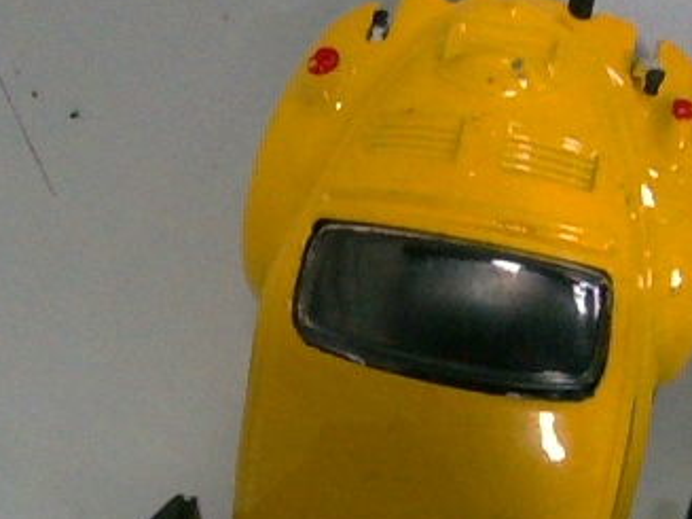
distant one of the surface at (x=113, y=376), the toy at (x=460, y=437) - The surface at (x=113, y=376).
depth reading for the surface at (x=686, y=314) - 78mm.
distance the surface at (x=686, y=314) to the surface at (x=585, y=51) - 26mm.
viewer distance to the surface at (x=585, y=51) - 80mm.
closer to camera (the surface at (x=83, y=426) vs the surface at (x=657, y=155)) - The surface at (x=657, y=155).
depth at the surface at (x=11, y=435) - 133mm.
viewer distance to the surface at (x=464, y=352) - 71mm.
